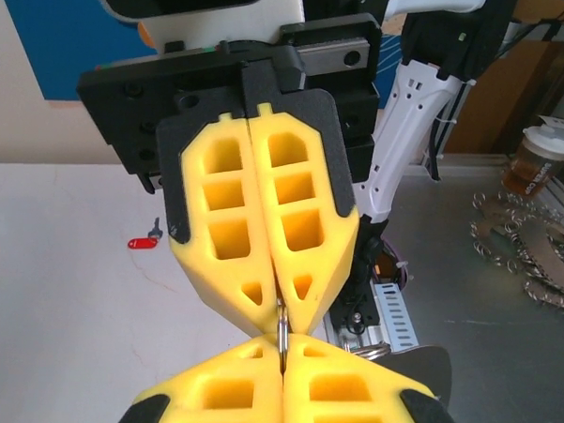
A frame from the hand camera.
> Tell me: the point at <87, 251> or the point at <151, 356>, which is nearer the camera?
Pretty sure it's the point at <151, 356>.
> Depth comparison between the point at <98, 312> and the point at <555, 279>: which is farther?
the point at <555, 279>
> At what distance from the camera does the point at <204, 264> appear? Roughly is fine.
Somewhere near 9 centimeters.
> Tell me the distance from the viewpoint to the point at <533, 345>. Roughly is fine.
Maybe 53 centimeters.
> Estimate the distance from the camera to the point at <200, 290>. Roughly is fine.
10 centimeters.
